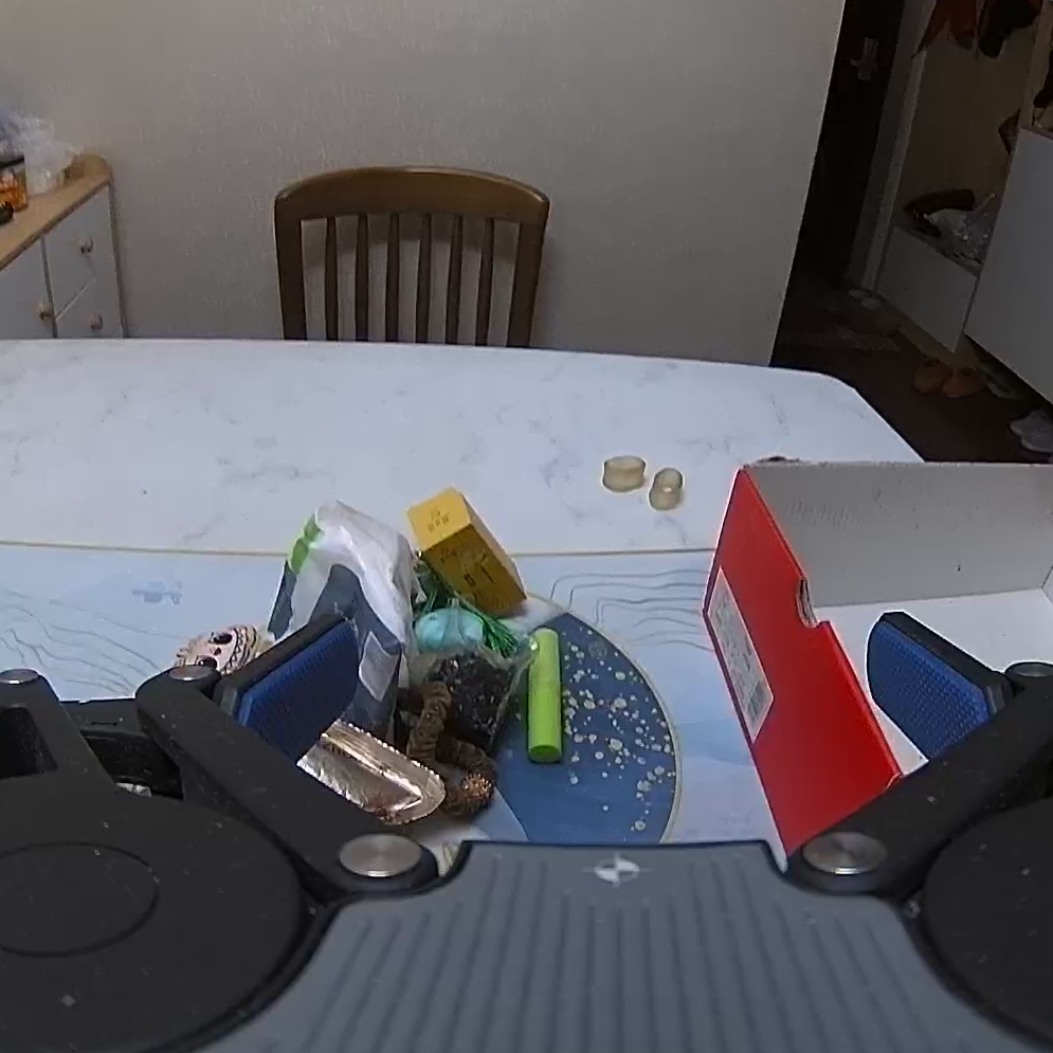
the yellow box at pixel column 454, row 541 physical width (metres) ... 0.04
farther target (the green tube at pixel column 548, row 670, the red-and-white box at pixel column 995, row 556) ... red-and-white box
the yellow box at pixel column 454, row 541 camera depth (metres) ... 0.41
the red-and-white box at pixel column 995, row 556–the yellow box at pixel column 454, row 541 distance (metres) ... 0.37
